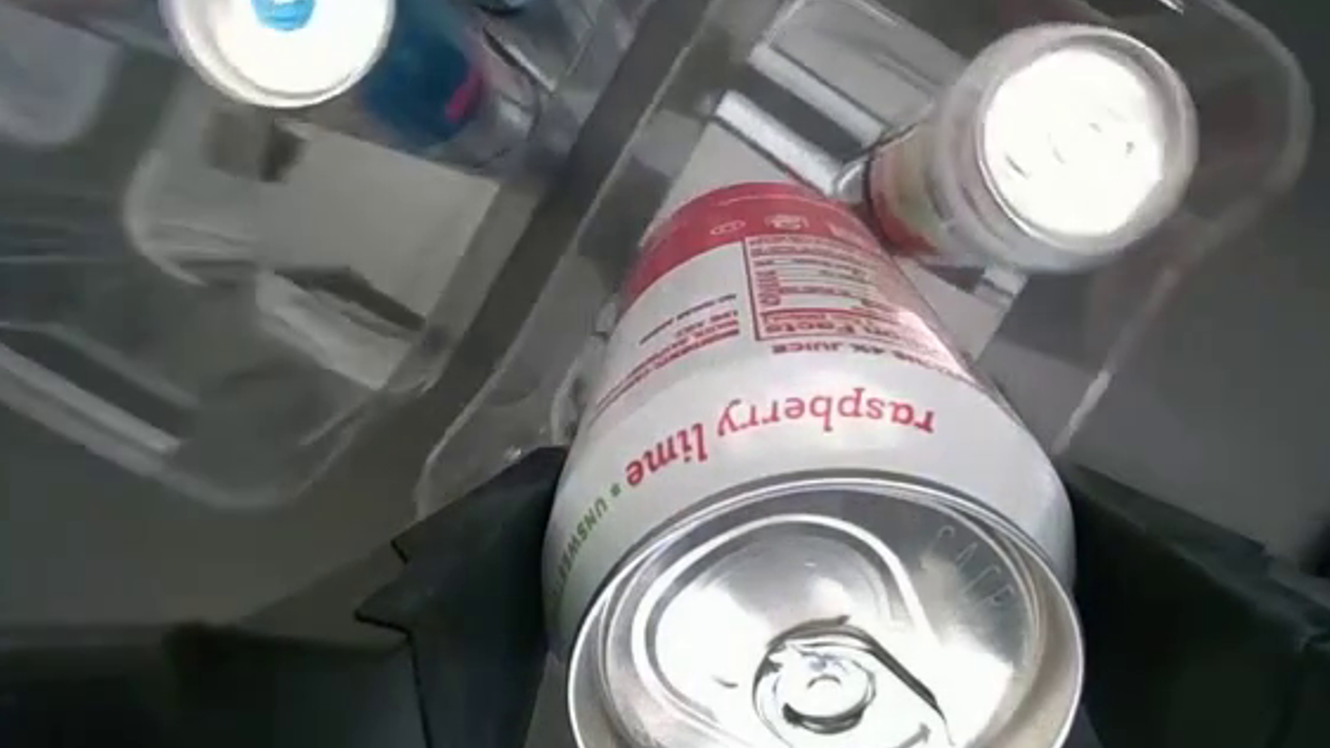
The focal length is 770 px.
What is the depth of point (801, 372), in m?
0.09
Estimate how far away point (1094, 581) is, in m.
0.09
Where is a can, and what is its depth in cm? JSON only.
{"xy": [810, 531], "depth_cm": 8.4}
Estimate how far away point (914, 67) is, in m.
0.32
